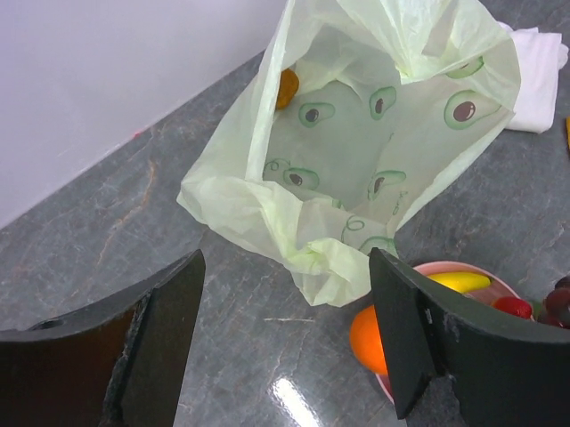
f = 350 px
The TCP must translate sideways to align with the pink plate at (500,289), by 263 millimeters right.
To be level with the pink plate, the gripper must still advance 122 millimeters.
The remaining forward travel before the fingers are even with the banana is 124 millimeters.
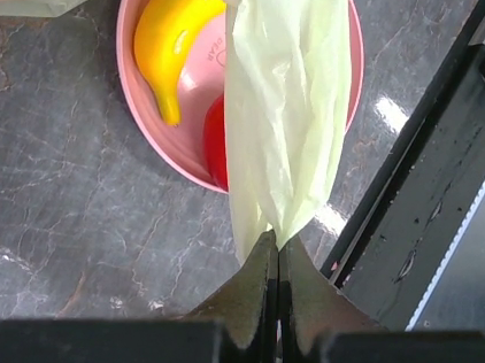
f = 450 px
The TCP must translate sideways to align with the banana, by 59 millimeters left.
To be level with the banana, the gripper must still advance 180 millimeters.
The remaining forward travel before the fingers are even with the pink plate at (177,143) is 142 millimeters.
